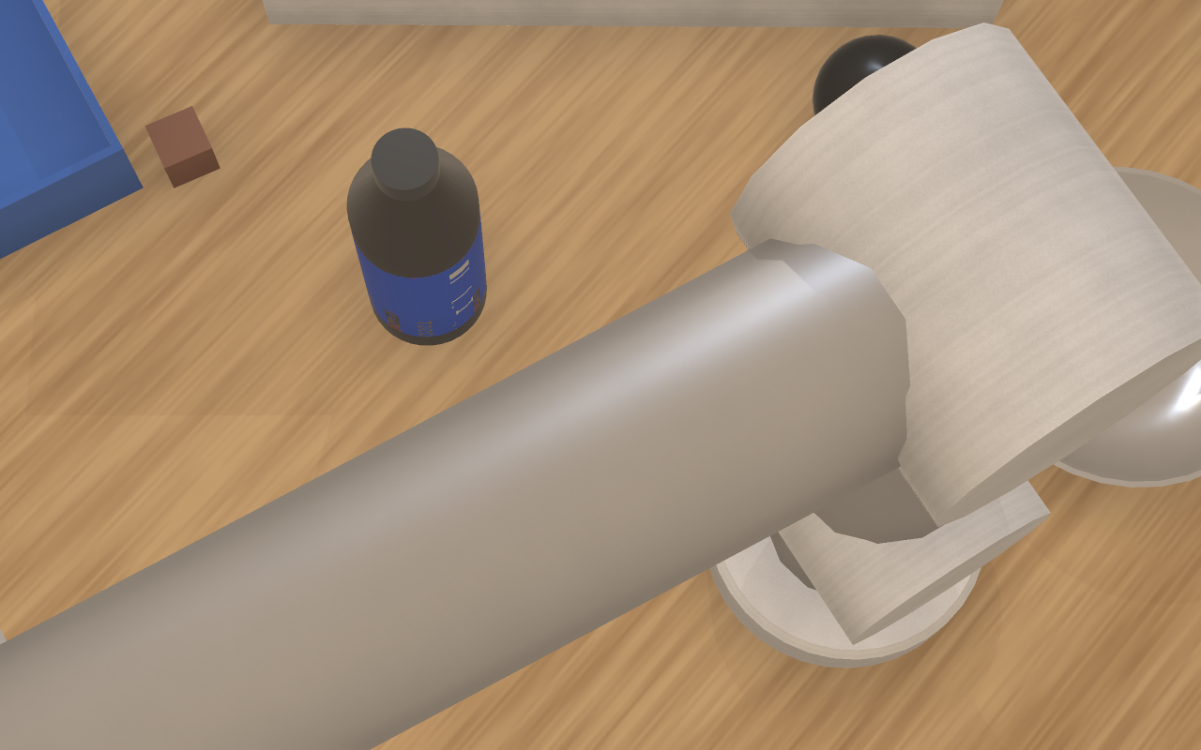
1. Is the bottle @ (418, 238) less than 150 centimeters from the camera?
yes
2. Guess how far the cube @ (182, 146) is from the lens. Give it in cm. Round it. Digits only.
102
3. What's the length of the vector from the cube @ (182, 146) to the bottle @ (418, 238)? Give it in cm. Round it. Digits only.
19
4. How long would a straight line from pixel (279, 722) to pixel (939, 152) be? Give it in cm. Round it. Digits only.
25
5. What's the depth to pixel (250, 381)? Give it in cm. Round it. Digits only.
101
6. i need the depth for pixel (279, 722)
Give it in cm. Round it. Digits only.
56
